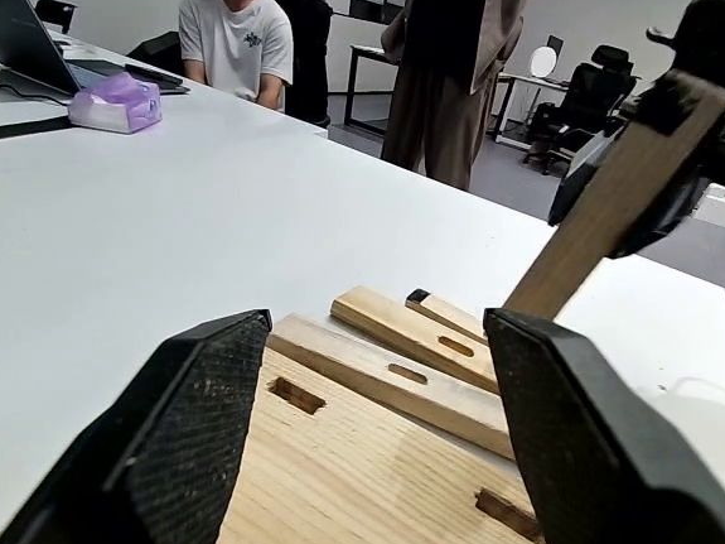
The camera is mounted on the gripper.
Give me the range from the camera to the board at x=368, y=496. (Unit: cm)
Roughly 18.3 centimetres
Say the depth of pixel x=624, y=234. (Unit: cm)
Roughly 18.2 centimetres
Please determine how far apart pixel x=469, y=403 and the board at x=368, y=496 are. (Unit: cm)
Roughly 9.6 centimetres
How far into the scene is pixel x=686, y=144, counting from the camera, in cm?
Roughly 16.0 centimetres
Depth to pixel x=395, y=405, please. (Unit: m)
Roughly 0.247 metres
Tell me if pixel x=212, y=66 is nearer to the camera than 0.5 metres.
No
